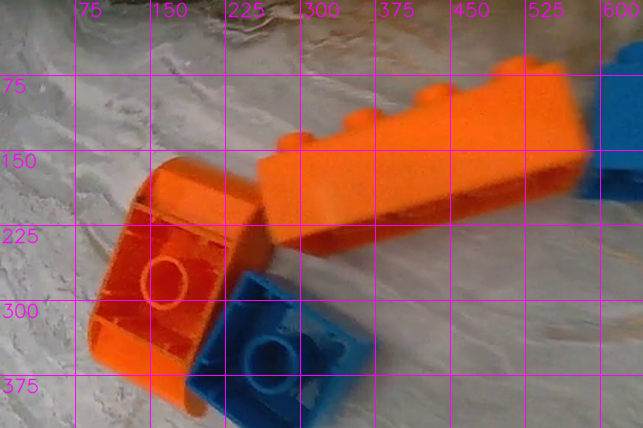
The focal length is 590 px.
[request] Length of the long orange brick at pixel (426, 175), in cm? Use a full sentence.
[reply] The maximum extent of the long orange brick at pixel (426, 175) is roughly 6.4 cm.
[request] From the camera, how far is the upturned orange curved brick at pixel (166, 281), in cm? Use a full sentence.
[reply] The camera's distance to the upturned orange curved brick at pixel (166, 281) comes out to 14.6 cm.
